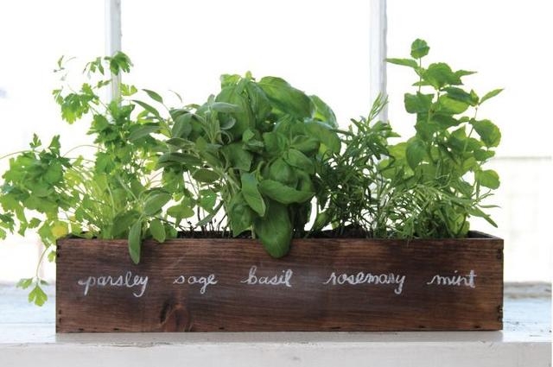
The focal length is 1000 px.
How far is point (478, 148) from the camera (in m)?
1.18
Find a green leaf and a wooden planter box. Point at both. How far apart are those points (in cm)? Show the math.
Green leaf: at (275, 230), depth ≈ 111.6 cm
Wooden planter box: at (281, 284), depth ≈ 113.8 cm
Gap in the image plane ≈ 6.3 cm
Depth gap = 113.8 - 111.6 = 2.2 cm
Total distance = sqrt(gap in the image plane^2 + depth gap^2) = sqrt(6.3^2 + 2.2^2) = 6.7 cm
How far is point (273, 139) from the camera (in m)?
1.12
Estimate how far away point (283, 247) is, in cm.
111.9
